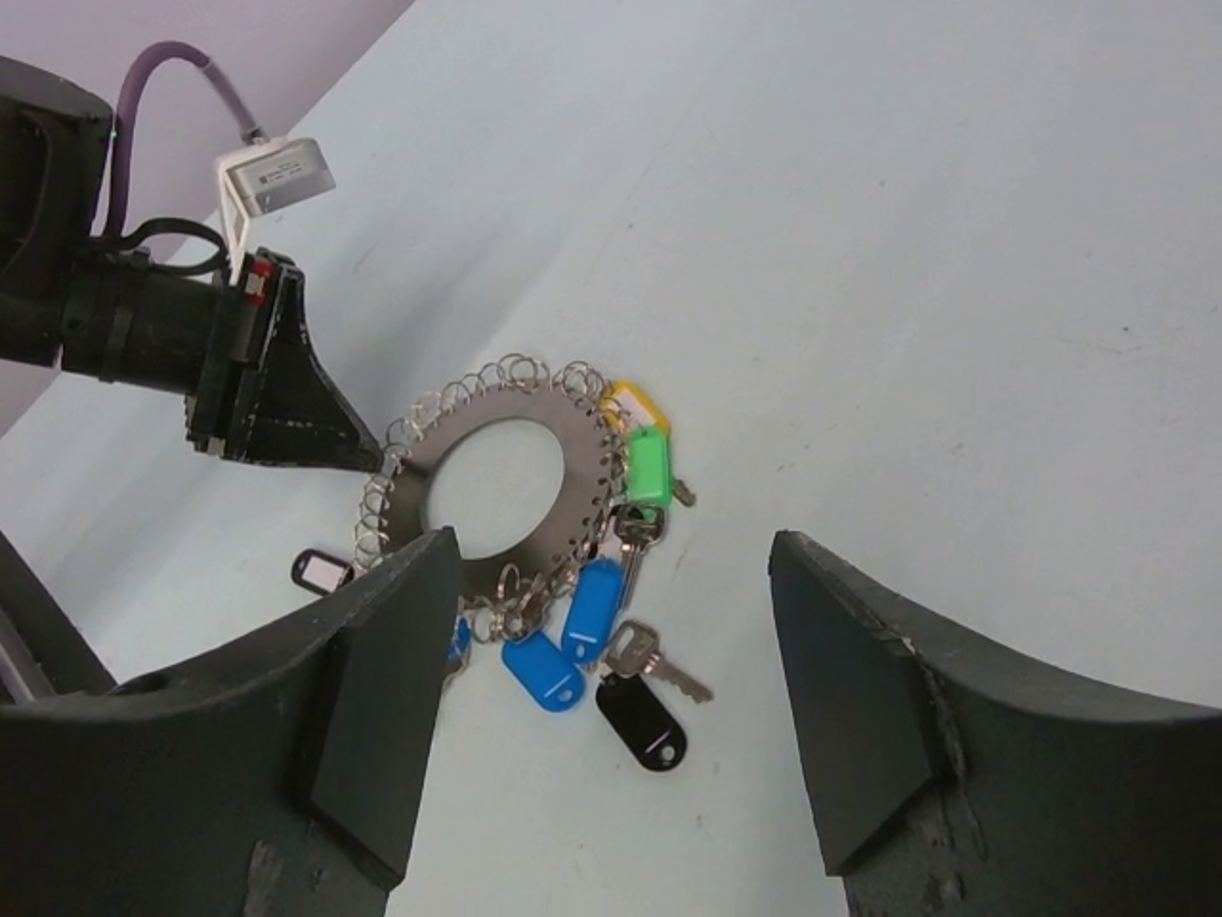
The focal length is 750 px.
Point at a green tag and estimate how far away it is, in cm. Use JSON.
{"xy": [646, 444], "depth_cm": 36.9}
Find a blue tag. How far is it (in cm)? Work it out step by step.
Location: (537, 660)
Edge pixels: (515, 642), (576, 703)
Size in pixels = sqrt((576 - 515)^2 + (703 - 642)^2) = 86 px
Actual size: about 4.0 cm
Depth = focal length * actual size / size in pixels = 750 * 4.0 / 86 = 34.9 cm
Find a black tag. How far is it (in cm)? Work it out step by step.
Location: (646, 726)
Edge pixels: (606, 676), (676, 765)
Size in pixels = sqrt((676 - 606)^2 + (765 - 676)^2) = 113 px
Actual size: about 4.7 cm
Depth = focal length * actual size / size in pixels = 750 * 4.7 / 113 = 31.2 cm
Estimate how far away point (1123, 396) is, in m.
0.31
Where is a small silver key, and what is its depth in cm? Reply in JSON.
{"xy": [638, 524], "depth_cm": 35.5}
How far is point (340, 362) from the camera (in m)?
0.51
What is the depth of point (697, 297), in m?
0.43
